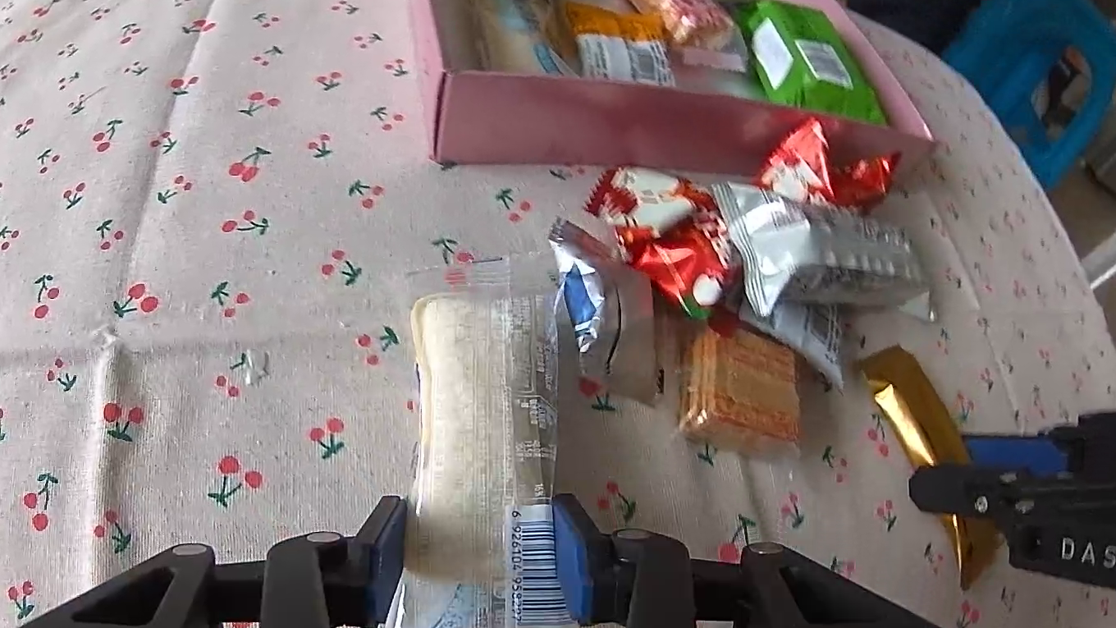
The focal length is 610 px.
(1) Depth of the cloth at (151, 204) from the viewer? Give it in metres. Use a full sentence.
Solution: The estimated depth of the cloth at (151, 204) from the camera is 0.200 m.
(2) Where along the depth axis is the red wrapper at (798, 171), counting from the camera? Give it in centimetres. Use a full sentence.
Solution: The red wrapper at (798, 171) appears at a camera distance of 21.3 cm.
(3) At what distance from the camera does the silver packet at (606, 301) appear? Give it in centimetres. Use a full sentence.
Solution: Seen from the camera, the silver packet at (606, 301) lies at a depth of 18.0 cm.
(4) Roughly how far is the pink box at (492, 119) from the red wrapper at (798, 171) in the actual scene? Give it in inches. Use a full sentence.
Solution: The vector from the pink box at (492, 119) to the red wrapper at (798, 171) has a length of 4.9 in.
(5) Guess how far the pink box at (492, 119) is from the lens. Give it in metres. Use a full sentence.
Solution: From where the picture was taken, the pink box at (492, 119) is about 0.201 m away.
